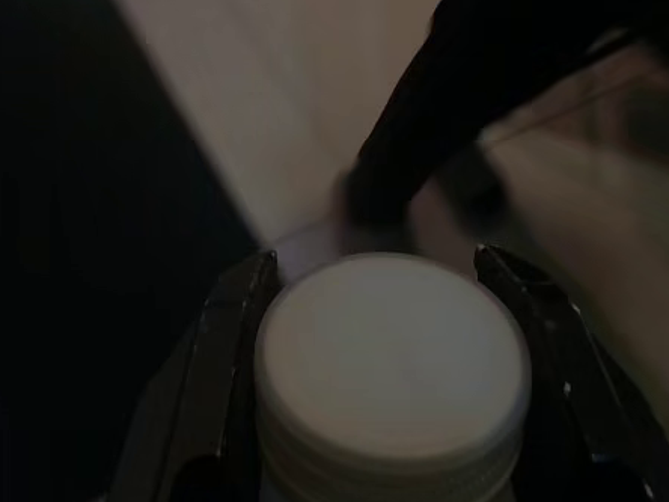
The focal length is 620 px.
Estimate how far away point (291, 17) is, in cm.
86.4
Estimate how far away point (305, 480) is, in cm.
6.7
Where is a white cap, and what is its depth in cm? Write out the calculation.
Location: (394, 364)
Edges: (258, 392), (528, 392)
Span in the image = 528 - 258 = 270 px
Actual span: about 3.1 cm
Depth = focal length * actual span / span in the image = 620 * 3.1 / 270 = 7.1 cm
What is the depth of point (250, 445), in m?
0.072
